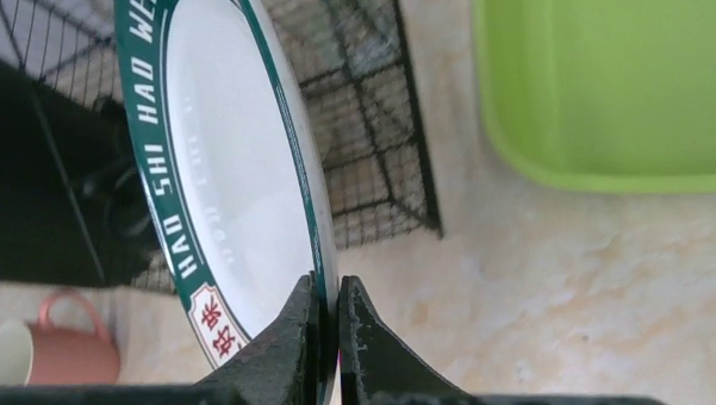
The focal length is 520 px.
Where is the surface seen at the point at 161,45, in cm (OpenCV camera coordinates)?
(-8.7, -6.9, 22.7)

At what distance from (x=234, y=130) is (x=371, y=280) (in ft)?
0.77

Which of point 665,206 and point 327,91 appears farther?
point 327,91

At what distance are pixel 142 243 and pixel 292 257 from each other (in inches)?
7.94

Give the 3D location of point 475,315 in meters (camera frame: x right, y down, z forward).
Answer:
(0.086, 0.083, 0.378)

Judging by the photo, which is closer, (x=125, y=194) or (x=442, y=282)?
(x=125, y=194)

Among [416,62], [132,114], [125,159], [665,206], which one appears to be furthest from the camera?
[416,62]

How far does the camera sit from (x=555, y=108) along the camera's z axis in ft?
1.28

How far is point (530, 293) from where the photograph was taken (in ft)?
1.20

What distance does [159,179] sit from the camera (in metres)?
0.26

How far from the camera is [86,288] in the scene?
1.783ft

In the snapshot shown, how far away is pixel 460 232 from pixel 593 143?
0.12 meters

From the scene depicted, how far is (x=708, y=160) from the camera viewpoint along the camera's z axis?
1.097ft

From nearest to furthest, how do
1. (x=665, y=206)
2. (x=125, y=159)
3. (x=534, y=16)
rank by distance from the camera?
(x=665, y=206) < (x=125, y=159) < (x=534, y=16)

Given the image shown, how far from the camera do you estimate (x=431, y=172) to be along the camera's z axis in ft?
1.27

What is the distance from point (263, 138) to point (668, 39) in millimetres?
316

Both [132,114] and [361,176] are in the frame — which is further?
[361,176]

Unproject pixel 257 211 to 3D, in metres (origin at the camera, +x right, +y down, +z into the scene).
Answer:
(-0.044, 0.004, 0.225)

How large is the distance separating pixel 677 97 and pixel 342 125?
10.40 inches

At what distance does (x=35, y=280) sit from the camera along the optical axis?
0.48 metres

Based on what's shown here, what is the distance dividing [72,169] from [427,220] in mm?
316

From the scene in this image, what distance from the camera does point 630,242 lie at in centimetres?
34.4

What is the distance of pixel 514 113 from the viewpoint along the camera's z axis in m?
0.35
